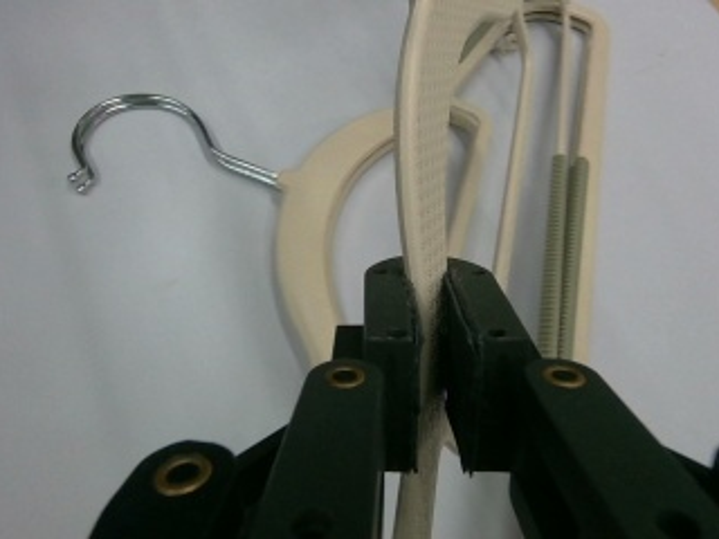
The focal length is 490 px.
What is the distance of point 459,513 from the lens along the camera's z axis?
157 millimetres

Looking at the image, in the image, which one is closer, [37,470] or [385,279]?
[385,279]

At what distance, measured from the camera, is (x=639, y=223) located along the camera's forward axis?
23.5 cm

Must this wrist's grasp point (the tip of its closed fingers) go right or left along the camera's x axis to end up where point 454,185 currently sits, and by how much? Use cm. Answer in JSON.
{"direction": "right", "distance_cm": 2.9}

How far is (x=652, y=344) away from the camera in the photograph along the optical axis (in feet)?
0.669

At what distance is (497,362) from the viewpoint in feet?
0.243

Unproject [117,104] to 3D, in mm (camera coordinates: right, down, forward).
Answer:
(-96, -66, 198)

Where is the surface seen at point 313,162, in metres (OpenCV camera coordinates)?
(-0.018, -0.043, 0.198)

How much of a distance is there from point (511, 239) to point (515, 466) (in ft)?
0.503

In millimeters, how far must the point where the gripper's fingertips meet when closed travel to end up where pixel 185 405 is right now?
87

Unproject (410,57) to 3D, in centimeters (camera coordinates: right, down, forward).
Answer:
(0.9, -3.7, 8.4)

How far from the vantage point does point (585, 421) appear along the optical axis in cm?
6.0

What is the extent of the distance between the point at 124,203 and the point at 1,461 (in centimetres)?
8.9

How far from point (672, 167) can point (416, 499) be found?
0.838 ft

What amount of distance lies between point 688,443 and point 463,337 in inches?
6.49

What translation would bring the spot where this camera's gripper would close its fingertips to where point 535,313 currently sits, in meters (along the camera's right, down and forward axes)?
(0.059, 0.012, 0.086)

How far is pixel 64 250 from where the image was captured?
0.167 metres

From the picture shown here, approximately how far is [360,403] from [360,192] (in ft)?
0.488

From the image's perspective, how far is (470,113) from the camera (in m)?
0.227

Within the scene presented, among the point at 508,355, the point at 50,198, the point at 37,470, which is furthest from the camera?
the point at 50,198

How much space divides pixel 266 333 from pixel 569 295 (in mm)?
122

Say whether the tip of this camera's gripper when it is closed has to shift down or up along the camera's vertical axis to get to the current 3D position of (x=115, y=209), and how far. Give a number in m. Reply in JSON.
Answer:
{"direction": "up", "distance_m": 0.028}

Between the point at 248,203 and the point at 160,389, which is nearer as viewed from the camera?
the point at 160,389

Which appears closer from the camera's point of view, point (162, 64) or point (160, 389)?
point (160, 389)

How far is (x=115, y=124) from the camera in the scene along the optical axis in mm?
193

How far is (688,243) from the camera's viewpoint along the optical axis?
236 millimetres

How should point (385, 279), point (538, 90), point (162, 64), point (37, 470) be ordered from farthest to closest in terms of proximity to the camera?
point (538, 90), point (162, 64), point (37, 470), point (385, 279)
